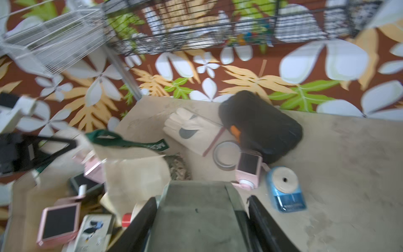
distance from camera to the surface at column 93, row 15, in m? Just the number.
0.510
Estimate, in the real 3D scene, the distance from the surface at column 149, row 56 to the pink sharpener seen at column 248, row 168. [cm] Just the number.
58.1
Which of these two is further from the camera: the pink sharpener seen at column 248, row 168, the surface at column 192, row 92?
surface at column 192, row 92
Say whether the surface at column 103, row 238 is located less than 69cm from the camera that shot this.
yes
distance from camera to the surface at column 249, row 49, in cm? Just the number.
42.5
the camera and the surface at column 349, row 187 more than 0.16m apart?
yes
